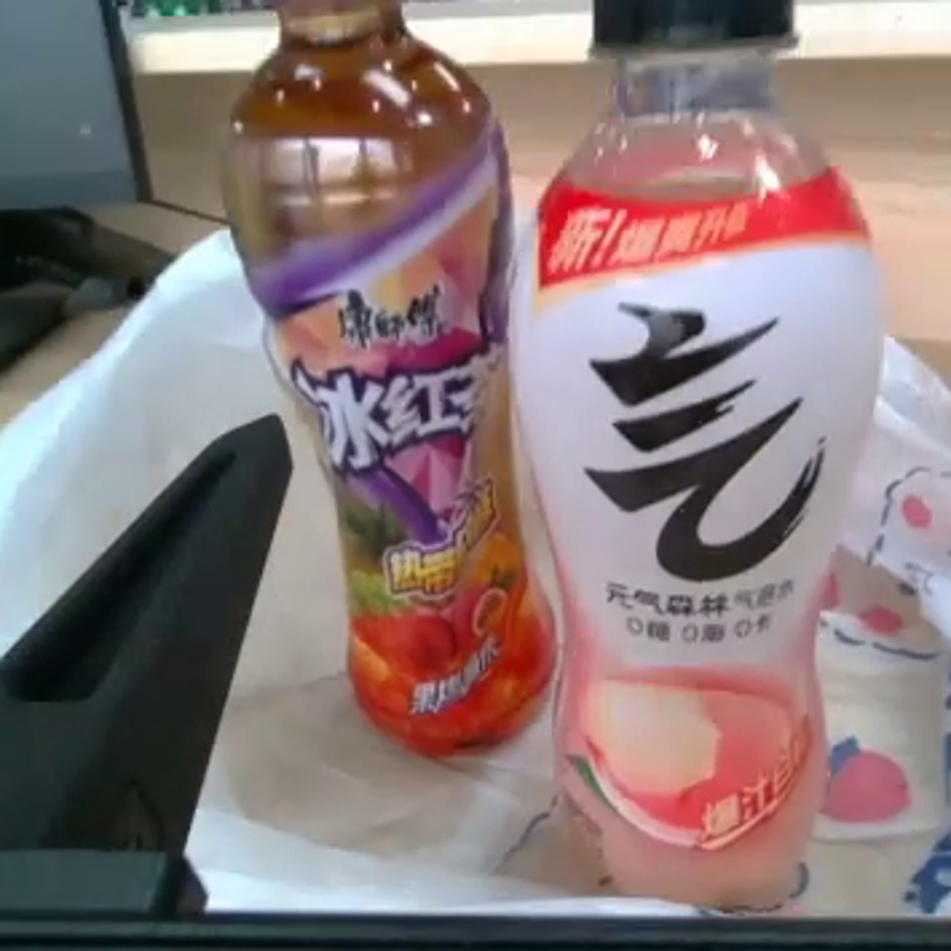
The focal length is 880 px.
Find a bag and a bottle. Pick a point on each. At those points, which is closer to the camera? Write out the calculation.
Bag: at (344, 826), depth ≈ 23.4 cm
Bottle: at (700, 325), depth ≈ 12.0 cm
Depths: 12.0 < 23.4
Closer to the camera: bottle
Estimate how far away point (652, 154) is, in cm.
12.3
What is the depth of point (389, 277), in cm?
17.3
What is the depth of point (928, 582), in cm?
26.0
